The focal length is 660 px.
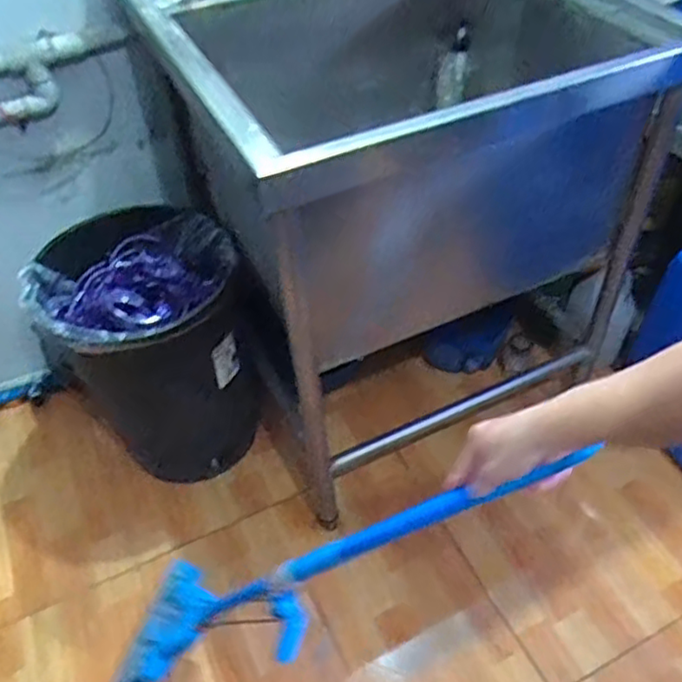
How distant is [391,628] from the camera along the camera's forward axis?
1.29 m

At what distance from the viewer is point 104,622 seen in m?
1.37

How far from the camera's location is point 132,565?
1.46 meters

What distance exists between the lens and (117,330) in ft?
3.79

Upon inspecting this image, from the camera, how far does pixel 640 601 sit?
4.349ft

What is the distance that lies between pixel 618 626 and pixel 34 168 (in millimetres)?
1564

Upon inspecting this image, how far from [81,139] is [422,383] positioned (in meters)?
1.02

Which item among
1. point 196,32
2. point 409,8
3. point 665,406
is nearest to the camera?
point 665,406

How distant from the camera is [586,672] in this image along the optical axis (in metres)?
1.23

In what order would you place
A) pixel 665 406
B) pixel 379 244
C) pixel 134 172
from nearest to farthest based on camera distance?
pixel 665 406 < pixel 379 244 < pixel 134 172

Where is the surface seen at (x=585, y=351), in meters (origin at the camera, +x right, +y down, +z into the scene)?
(0.551, 0.025, 1.456)

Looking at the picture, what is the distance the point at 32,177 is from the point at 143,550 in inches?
33.76

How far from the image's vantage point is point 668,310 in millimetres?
1507

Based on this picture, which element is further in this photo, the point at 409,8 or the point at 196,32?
the point at 409,8

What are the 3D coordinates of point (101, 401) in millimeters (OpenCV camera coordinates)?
(-523, 134, 1488)

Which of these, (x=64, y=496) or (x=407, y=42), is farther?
(x=64, y=496)

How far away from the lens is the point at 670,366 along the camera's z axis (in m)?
0.45

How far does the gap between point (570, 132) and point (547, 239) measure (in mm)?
347

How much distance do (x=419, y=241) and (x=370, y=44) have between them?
1.758 ft

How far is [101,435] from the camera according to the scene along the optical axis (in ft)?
5.67

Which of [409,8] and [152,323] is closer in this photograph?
[152,323]

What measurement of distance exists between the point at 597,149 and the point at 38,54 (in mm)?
1036

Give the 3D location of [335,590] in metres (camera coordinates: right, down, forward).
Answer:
(-0.011, 0.518, 1.354)
